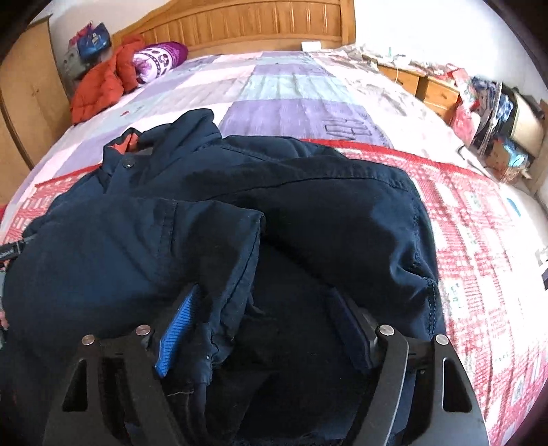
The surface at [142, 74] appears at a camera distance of 853 mm.
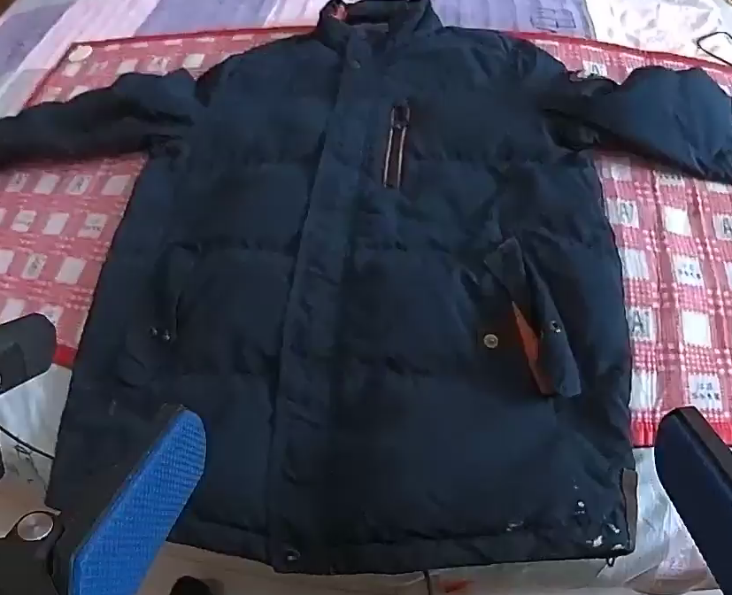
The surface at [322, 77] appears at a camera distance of 828 mm.
